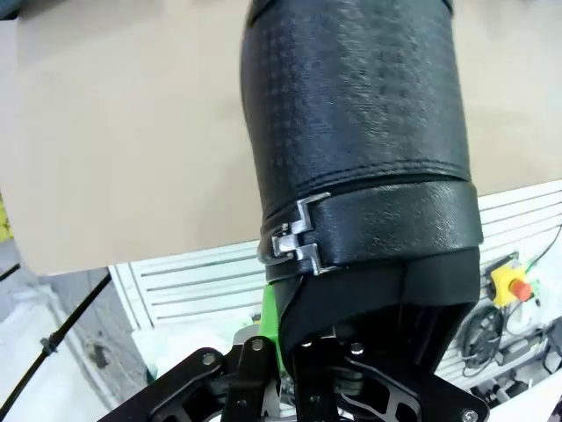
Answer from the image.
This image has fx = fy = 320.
[INFO] the surface at (40, 200) z distance from camera: 332 mm
[INFO] closer to viewer the surface at (494, 78) vs the surface at (426, 397): the surface at (426, 397)
[INFO] depth order the surface at (176, 82) vs the surface at (501, 156) - farther: the surface at (501, 156)
[INFO] the surface at (372, 176) depth (from camera): 85 mm
[INFO] depth at the surface at (193, 192): 350 mm
[INFO] Distance (the surface at (494, 78), the surface at (40, 200)): 630 mm
